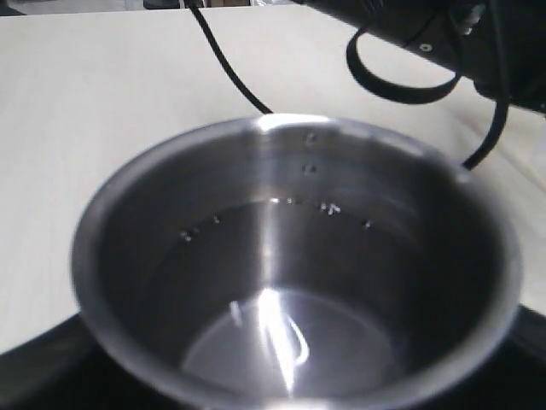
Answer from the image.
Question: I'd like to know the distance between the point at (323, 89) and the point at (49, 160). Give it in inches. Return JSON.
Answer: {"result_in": 8.1}

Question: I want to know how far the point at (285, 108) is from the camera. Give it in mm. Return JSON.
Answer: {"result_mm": 315}

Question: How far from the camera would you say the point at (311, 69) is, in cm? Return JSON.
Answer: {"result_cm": 36.8}

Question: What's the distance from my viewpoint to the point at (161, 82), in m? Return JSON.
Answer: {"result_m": 0.341}

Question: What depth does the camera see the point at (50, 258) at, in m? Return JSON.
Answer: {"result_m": 0.200}

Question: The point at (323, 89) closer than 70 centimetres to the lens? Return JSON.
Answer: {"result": true}

